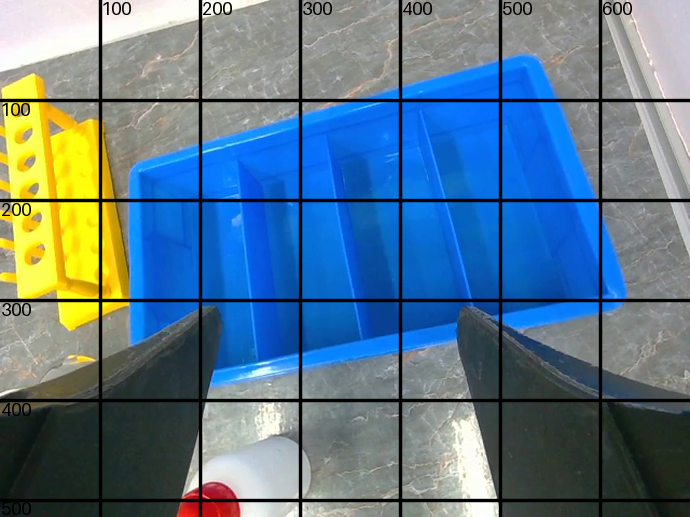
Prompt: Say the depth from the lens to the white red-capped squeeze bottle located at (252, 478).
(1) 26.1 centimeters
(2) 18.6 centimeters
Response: 1

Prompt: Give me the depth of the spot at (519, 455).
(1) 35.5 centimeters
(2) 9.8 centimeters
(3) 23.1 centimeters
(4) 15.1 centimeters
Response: 2

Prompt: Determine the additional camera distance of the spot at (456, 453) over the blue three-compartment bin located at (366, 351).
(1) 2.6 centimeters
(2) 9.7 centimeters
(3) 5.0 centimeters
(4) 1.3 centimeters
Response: 3

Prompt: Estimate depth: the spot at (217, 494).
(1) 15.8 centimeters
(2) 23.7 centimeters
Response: 2

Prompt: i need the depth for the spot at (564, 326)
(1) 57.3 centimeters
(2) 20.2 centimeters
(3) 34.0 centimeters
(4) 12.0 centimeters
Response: 3

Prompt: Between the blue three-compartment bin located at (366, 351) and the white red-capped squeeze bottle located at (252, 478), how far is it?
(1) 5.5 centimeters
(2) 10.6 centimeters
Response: 2

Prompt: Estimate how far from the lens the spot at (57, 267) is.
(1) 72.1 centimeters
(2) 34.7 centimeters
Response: 2

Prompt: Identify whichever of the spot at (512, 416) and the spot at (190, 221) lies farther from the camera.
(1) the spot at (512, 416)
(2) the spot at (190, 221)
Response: 2

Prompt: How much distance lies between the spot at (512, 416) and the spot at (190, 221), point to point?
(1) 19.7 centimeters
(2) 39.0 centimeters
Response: 2

